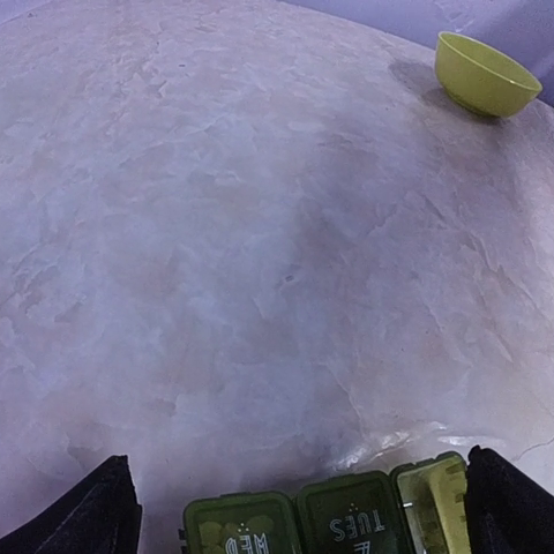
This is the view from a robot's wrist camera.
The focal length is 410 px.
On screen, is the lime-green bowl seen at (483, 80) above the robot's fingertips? Yes.
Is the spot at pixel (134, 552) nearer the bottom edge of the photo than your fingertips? Yes.
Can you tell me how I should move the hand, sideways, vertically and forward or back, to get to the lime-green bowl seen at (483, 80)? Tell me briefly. Approximately 6.3 inches to the right, 4.3 inches up and 10.9 inches forward.
